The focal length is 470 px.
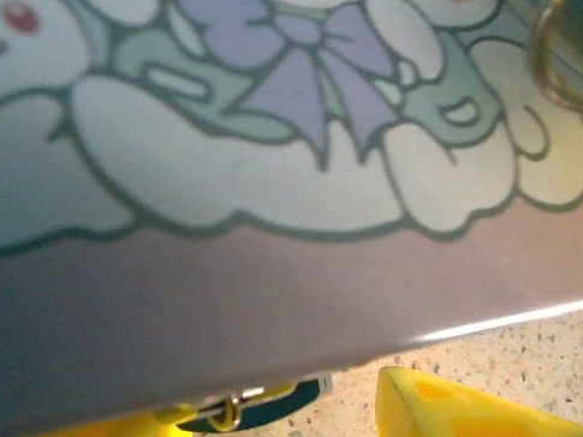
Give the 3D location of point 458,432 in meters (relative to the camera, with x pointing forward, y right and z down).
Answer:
(0.069, 0.024, 0.031)

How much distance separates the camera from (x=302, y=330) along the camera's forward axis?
3.2 cm

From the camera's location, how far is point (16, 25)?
28 millimetres

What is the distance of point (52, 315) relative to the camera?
2.6cm

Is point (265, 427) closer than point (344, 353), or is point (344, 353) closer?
point (344, 353)

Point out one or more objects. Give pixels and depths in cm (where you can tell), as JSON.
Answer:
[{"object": "padlock", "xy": [256, 401]}, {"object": "key ring", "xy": [567, 46]}, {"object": "tin", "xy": [256, 112], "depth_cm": 3.6}]

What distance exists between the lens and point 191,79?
34 millimetres

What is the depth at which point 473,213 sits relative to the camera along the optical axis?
44 millimetres

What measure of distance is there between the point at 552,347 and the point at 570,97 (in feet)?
0.457

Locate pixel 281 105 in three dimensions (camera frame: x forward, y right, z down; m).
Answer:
(0.037, -0.001, -0.009)

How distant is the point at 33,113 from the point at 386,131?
2.8 cm

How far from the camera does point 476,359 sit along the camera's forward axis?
0.463ft

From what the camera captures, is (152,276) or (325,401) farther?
(325,401)

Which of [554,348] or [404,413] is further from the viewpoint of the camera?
[554,348]

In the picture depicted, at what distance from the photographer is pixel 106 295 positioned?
27mm

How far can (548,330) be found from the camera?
160 millimetres

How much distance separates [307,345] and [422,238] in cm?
1.5

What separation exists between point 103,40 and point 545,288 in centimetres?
4.5
